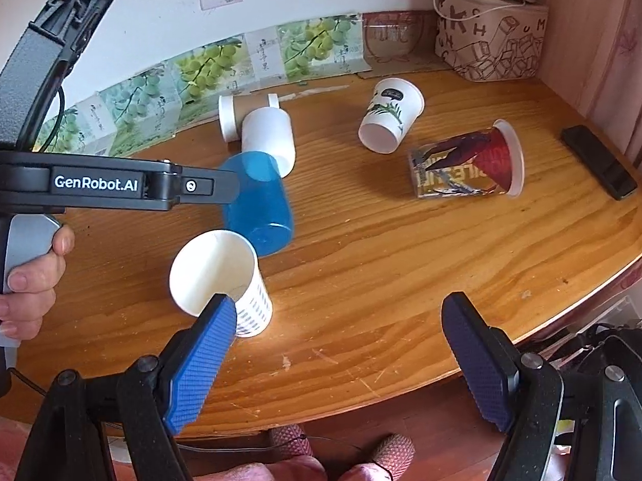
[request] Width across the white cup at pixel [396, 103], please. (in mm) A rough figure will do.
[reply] That'd be about 58 mm.
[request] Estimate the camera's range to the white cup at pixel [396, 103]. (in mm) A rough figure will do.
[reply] 372 mm from the camera.
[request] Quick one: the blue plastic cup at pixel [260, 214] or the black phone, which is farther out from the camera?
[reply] the black phone
